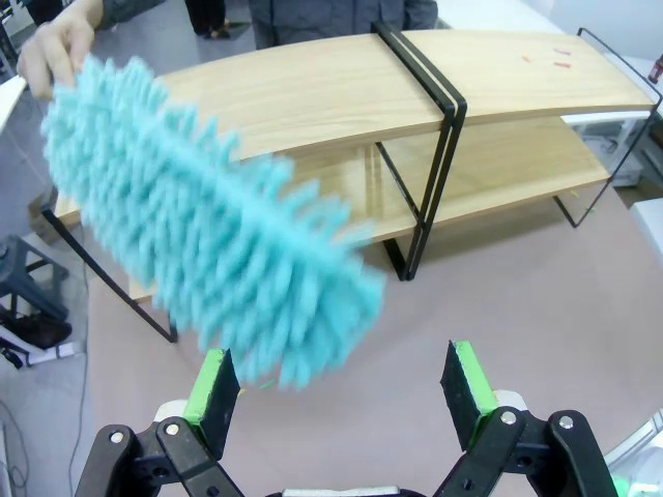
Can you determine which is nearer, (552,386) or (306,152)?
(306,152)

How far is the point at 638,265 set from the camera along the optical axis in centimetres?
62.6

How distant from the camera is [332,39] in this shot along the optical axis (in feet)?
1.41

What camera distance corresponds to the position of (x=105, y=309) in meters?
0.61

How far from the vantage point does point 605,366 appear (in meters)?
0.53

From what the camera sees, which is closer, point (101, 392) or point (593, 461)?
point (593, 461)

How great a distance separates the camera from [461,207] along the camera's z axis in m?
0.51

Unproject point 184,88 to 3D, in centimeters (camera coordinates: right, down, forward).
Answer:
(-17.0, -19.2, 38.5)

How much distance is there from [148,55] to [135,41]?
409mm

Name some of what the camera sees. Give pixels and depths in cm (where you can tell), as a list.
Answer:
- shelves (312,93): 36.5 cm
- duster (208,238)

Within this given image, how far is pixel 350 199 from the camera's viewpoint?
0.52 m

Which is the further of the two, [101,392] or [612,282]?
[612,282]

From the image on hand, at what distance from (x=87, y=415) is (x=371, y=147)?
1.40 m

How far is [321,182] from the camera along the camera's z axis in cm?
54.3

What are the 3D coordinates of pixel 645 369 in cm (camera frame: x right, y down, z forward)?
(60.5, 22.2, 51.7)

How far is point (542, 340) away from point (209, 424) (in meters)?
0.62

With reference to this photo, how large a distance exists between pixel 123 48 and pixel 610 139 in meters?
3.35

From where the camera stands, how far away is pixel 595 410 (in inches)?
19.43
